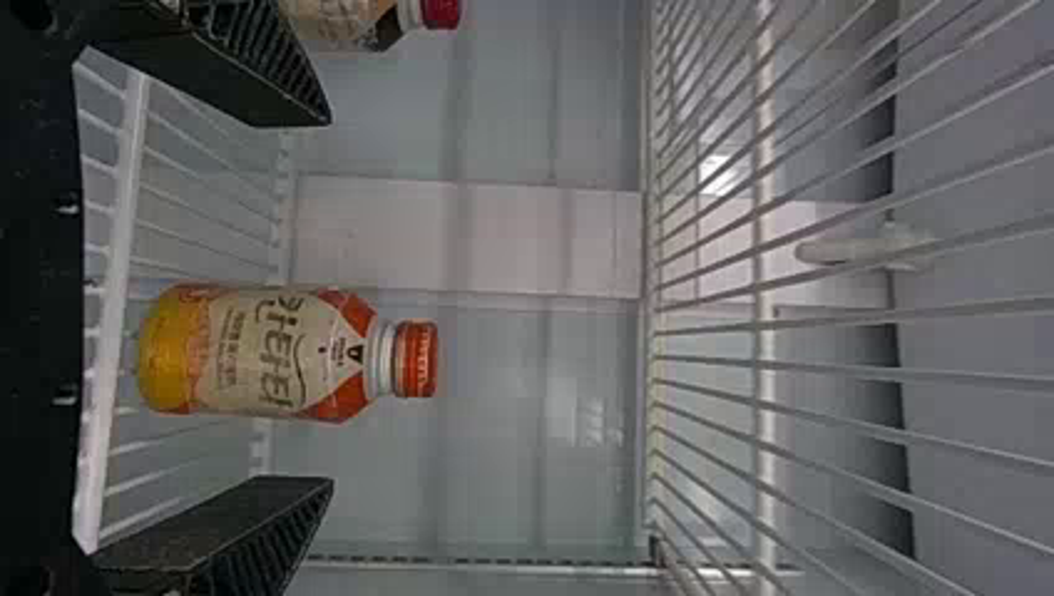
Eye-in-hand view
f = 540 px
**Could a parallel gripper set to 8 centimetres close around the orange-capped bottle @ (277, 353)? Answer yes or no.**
yes

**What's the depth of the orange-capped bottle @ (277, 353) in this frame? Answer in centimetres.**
23.4 centimetres

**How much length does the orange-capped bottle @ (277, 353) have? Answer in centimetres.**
12.7 centimetres

